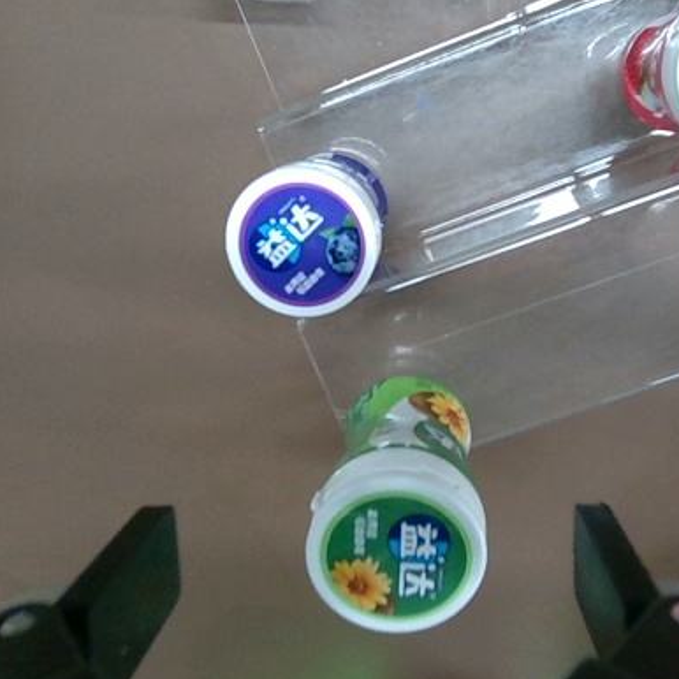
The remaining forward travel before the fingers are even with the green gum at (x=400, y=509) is 40 millimetres.
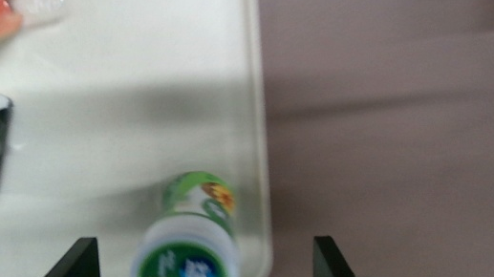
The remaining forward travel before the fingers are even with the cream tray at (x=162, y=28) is 93 millimetres.
